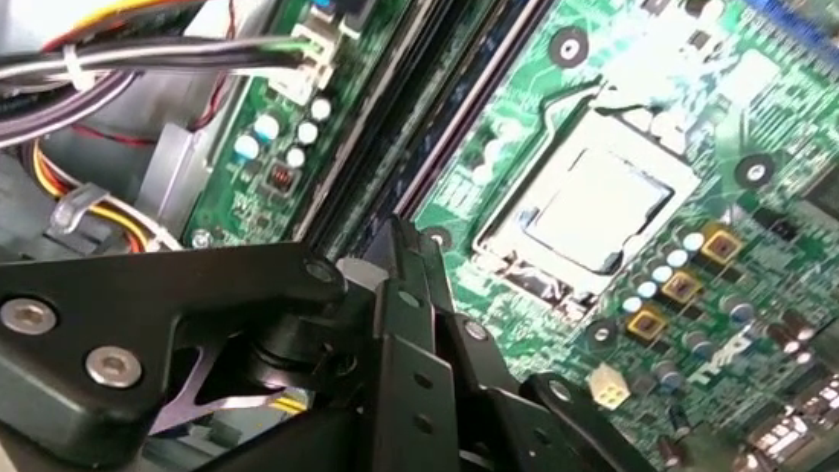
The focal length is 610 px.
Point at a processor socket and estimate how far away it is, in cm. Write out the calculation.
Pixel: (606, 187)
Edges: (516, 285), (649, 136)
Size in pixels = sqrt((649 - 516)^2 + (285 - 136)^2) = 200 px
Real size: about 6.6 cm
Distance from the camera = focal length * real size / size in pixels = 610 * 6.6 / 200 = 20.1 cm
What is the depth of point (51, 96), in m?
0.148
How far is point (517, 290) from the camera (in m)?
0.223
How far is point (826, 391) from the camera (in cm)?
23.0
